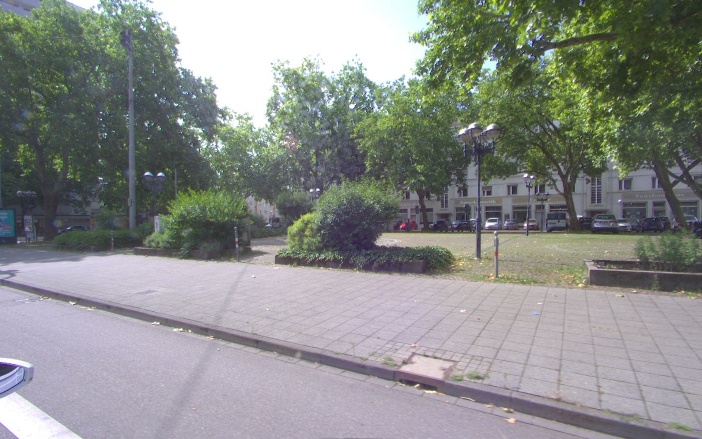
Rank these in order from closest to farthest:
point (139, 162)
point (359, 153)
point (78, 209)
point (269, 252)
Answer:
point (269, 252)
point (139, 162)
point (359, 153)
point (78, 209)

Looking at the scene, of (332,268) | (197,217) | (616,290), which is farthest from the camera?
(197,217)

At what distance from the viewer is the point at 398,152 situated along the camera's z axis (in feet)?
115

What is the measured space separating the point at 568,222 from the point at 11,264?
4245 centimetres

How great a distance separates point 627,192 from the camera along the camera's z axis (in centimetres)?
4856

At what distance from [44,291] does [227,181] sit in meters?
48.8

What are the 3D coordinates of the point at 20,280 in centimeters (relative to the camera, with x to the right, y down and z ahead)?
(-831, 131, 902)

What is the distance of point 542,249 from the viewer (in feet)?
45.0

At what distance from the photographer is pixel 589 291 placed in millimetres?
6609

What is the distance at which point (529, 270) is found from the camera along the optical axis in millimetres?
8780

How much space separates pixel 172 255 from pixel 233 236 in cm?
245

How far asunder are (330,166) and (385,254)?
36341 millimetres

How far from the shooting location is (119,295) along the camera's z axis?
23.5ft

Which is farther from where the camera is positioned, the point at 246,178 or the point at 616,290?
the point at 246,178

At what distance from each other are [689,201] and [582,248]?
46.2m

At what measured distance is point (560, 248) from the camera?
13.9 metres

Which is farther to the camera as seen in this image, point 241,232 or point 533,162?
point 533,162

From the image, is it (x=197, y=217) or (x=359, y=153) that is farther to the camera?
(x=359, y=153)

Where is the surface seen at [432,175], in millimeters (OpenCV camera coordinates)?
(7688, -4612, 34107)

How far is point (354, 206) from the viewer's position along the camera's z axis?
9889mm

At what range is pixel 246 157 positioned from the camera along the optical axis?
53702 millimetres

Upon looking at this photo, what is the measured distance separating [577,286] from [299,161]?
4121 centimetres

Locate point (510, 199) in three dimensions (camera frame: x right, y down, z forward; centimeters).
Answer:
(2489, -398, 5627)
